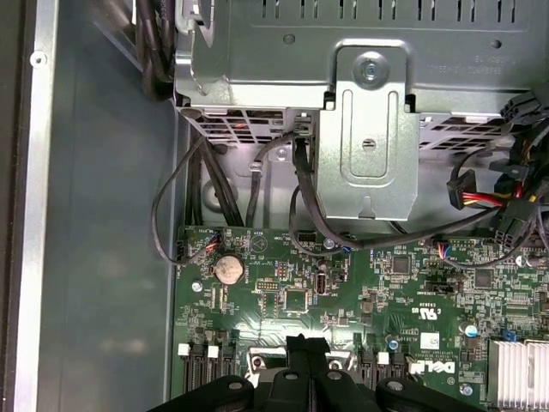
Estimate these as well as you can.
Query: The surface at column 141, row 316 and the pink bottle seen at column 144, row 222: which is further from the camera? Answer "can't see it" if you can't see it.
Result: can't see it
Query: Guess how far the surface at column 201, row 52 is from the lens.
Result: 0.118 metres
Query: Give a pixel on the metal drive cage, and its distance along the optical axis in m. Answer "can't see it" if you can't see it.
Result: column 369, row 129, 0.163 metres
